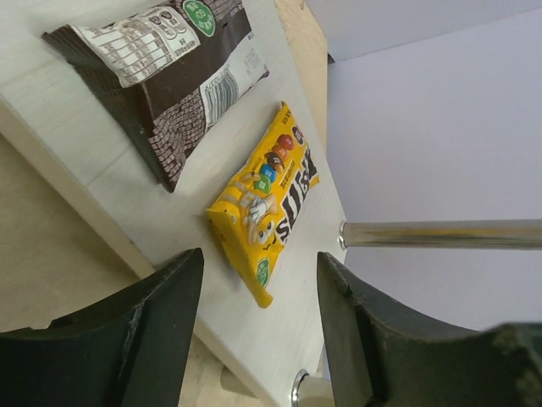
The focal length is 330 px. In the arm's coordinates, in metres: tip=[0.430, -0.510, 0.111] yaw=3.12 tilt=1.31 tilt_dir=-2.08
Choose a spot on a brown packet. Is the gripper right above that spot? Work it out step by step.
Brown packet: at (165, 80)
Spot straight below the gripper: (238, 261)
Error right in the picture ≈ -0.056 m
Error up in the picture ≈ 0.060 m
Picture right, in the arm's axes = (cos(yaw), sin(yaw)) = (cos(3.12), sin(3.12)) = (-1.000, 0.022)
Picture up, in the arm's axes = (-sin(yaw), cos(yaw)) = (-0.022, -1.000)
Move = error right × picture right + error up × picture up = -0.056 × (-1.000, 0.022) + 0.060 × (-0.022, -1.000) = (0.055, -0.061) m
Target = tip + move = (0.430, -0.510) + (0.055, -0.061) = (0.485, -0.571) m
Length of the move = √(0.055² + (-0.061)²) = 0.082 m
Lined up (within 0.02 m)? 0.082 ≥ 0.02, so no
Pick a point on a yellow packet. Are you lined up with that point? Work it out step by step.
Yellow packet: at (267, 199)
Spot straight below the gripper: (238, 261)
Error right in the picture ≈ 0.011 m
Error up in the picture ≈ 0.030 m
Picture right, in the arm's axes = (cos(yaw), sin(yaw)) = (cos(3.12), sin(3.12)) = (-1.000, 0.022)
Picture up, in the arm's axes = (-sin(yaw), cos(yaw)) = (-0.022, -1.000)
Move = error right × picture right + error up × picture up = 0.011 × (-1.000, 0.022) + 0.030 × (-0.022, -1.000) = (-0.012, -0.030) m
Target = tip + move = (0.430, -0.510) + (-0.012, -0.030) = (0.418, -0.540) m
Length of the move = √((-0.012)² + (-0.030)²) = 0.032 m
Lined up (within 0.02 m)? 0.032 ≥ 0.02, so no
